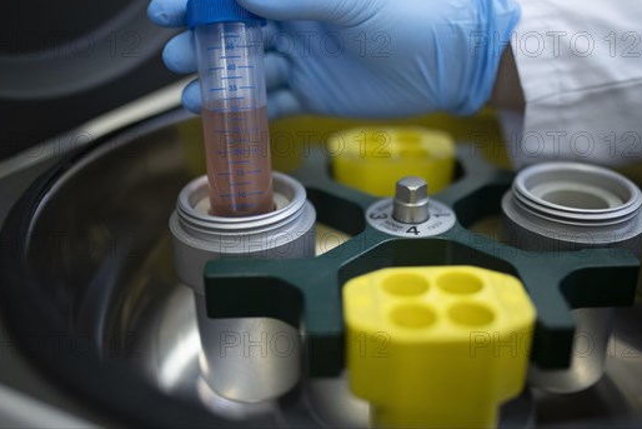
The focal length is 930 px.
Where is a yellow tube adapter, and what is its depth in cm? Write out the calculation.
Position in the image: (392, 158)
Opposite edges: (331, 160), (455, 155)
Size in pixels = √((455 − 331)² + (160 − 155)²) = 124 px
Real size ≈ 7.1 cm
Distance = focal length × real size / size in pixels = 930 × 7.1 / 124 = 53.2 cm
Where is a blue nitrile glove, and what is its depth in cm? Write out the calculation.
Position in the image: (359, 40)
Opposite edges: (151, 18), (503, 48)
Size in pixels = √((503 − 151)² + (48 − 18)²) = 353 px
Real size ≈ 18.8 cm
Distance = focal length × real size / size in pixels = 930 × 18.8 / 353 = 49.5 cm
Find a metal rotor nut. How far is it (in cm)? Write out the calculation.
Position in the image: (411, 200)
Opposite edges: (409, 223), (412, 176)
Size in pixels = √((412 − 409)² + (223 − 176)²) = 47 px
Real size ≈ 2.2 cm
Distance = focal length × real size / size in pixels = 930 × 2.2 / 47 = 43.5 cm
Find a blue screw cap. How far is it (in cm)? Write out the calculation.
Position in the image: (217, 10)
Opposite edges: (186, 8), (266, 20)
Size in pixels = √((266 − 186)² + (20 − 8)²) = 81 px
Real size ≈ 3.4 cm
Distance = focal length × real size / size in pixels = 930 × 3.4 / 81 = 39.0 cm
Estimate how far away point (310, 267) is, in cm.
39.8
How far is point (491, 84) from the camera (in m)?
0.501
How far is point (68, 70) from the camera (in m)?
0.513
